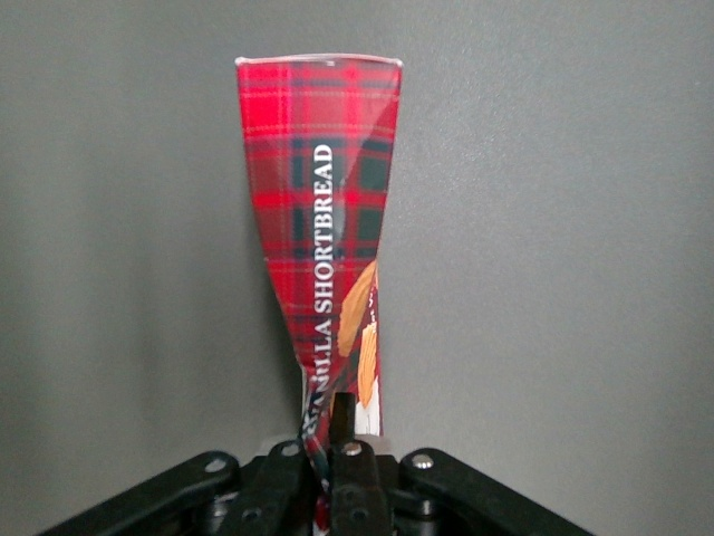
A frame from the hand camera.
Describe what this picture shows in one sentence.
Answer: A black gripper holds a squashed red package labelled as shortbread upright in front of a plain grey background.
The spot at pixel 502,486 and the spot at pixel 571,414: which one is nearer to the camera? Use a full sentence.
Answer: The spot at pixel 502,486 and the spot at pixel 571,414 differ in depth, and the closer of them is the spot at pixel 502,486.
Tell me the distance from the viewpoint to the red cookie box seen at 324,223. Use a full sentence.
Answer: In this image, the depth of the red cookie box seen at 324,223 is roughly 4.5 inches.
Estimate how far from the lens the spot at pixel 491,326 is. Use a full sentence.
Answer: The camera sees the spot at pixel 491,326 at a depth of 9.7 inches.
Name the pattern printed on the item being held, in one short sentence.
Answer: It has a tartan plaid pattern.
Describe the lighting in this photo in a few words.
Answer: Dim and soft, with faint shadows.
